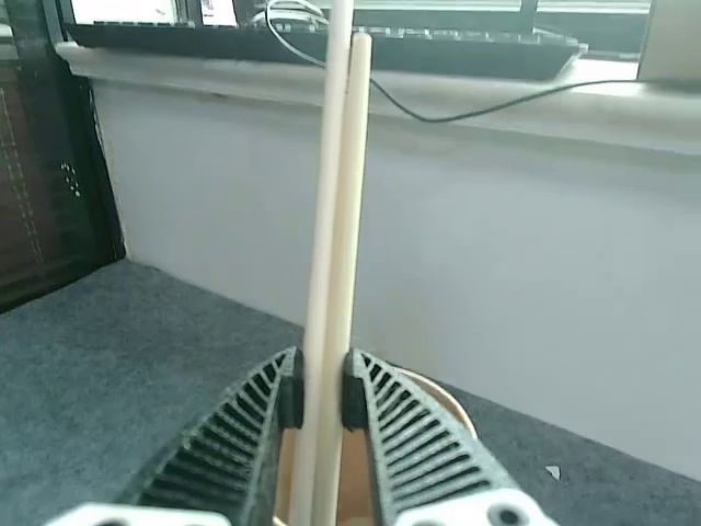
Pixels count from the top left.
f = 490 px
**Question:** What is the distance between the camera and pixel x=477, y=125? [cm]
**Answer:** 32.0 cm

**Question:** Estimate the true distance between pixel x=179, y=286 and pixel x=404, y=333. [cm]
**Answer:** 30.5 cm

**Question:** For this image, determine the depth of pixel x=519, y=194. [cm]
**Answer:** 34.5 cm

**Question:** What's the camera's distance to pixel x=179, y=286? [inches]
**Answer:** 23.8 in

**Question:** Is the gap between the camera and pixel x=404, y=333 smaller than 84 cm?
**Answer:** yes

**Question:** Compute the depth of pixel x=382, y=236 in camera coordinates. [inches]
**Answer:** 16.8 in

